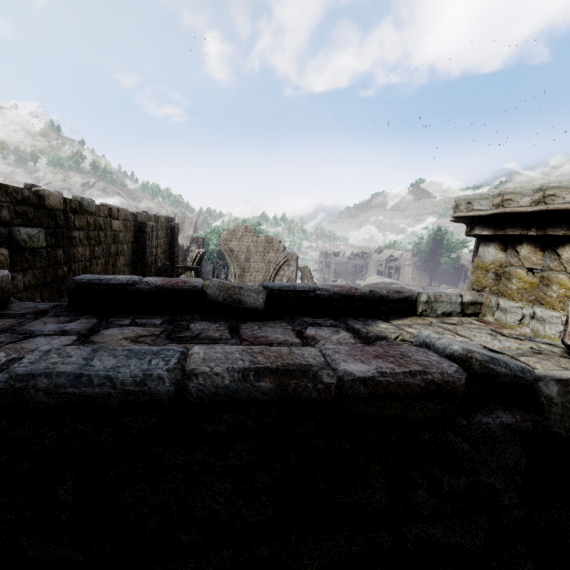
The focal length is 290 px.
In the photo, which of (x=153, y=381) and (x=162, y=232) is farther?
(x=162, y=232)

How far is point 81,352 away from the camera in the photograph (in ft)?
3.56

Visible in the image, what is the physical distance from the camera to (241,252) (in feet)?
74.1

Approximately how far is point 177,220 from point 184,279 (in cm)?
7285

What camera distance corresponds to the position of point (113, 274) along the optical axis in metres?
9.95

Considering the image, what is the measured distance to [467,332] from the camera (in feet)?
8.91

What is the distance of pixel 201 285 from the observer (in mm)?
2716

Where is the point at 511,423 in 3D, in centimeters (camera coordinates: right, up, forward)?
(104, -63, 136)

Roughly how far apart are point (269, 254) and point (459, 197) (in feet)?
65.3

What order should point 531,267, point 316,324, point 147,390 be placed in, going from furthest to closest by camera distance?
point 531,267
point 316,324
point 147,390

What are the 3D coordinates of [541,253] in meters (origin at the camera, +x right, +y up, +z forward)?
(2.45, 0.30, 2.82)

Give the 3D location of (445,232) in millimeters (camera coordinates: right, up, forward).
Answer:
(32916, 10741, 60443)

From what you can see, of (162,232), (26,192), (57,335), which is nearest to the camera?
(57,335)

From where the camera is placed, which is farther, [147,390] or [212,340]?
[212,340]

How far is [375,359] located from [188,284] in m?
1.95

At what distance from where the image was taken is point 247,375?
1.03 metres

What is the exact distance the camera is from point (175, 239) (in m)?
17.5

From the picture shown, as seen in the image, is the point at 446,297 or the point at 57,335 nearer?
the point at 57,335

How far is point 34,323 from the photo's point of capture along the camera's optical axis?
82.9 inches

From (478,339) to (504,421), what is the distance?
1.34m

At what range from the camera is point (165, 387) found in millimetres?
968

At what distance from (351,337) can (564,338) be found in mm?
1564

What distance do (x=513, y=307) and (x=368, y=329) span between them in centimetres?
165
